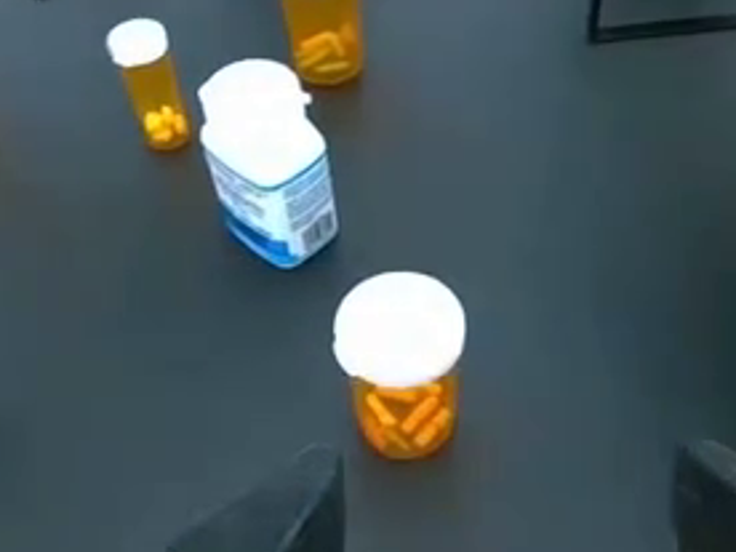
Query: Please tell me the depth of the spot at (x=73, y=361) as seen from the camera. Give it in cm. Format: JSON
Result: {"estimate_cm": 37.8}
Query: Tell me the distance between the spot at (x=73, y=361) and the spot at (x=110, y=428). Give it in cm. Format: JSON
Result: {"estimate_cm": 4.0}
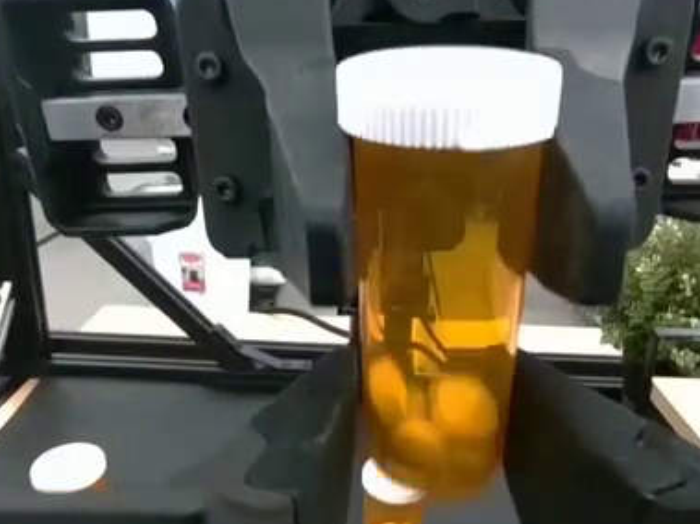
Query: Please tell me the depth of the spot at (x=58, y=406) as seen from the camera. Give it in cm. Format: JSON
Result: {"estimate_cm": 56.7}
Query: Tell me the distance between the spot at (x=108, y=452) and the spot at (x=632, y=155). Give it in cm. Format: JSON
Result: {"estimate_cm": 50.5}
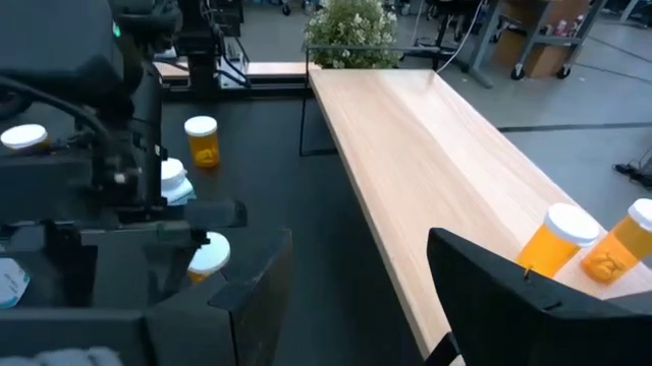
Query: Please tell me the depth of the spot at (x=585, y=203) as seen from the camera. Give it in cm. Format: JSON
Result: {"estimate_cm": 181.4}
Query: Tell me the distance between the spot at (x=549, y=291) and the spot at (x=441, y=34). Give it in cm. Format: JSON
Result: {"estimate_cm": 351.9}
